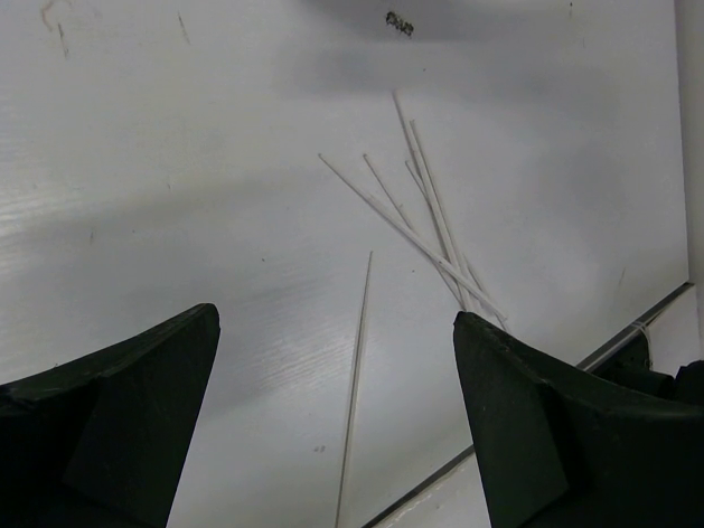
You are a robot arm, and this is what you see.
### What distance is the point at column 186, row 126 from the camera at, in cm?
26.4 centimeters

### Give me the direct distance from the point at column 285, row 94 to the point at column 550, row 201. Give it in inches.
12.7 inches

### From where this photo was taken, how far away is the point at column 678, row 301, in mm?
681 millimeters

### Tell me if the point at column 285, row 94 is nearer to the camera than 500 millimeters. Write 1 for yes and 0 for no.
1

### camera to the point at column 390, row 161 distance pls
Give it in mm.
353 millimeters

